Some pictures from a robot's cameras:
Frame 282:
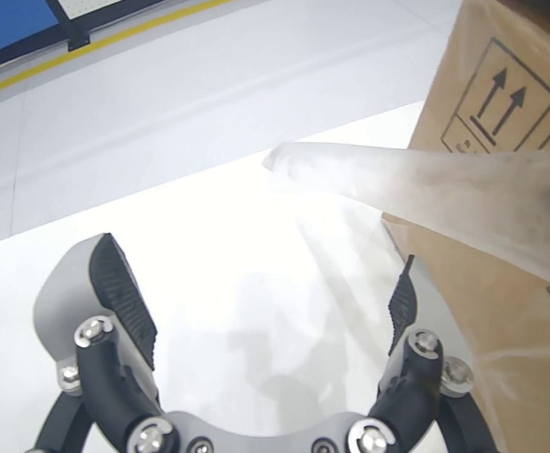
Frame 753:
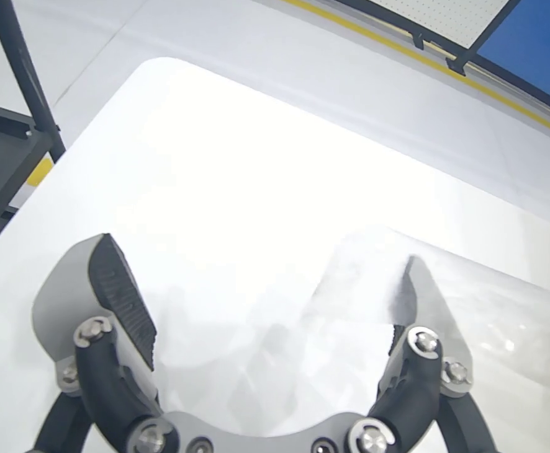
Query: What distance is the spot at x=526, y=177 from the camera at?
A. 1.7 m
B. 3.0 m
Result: A
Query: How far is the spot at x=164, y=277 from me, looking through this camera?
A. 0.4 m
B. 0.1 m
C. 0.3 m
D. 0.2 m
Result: D
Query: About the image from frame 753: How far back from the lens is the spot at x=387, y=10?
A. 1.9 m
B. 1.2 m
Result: A
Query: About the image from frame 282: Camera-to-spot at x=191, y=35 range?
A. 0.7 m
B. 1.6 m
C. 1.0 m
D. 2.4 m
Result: B
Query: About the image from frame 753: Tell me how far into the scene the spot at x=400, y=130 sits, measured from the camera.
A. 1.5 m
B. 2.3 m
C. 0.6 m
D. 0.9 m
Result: A
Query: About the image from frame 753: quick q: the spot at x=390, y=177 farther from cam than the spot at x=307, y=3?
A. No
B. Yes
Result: A
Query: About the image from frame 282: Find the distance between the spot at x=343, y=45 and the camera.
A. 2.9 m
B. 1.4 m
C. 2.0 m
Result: B
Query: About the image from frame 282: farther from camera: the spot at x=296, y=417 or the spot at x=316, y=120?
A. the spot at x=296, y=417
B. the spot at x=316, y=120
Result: B
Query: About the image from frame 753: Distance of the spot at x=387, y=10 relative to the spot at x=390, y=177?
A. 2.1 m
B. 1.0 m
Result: A
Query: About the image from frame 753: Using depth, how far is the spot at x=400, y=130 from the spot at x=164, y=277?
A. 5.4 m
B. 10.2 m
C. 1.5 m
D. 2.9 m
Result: C
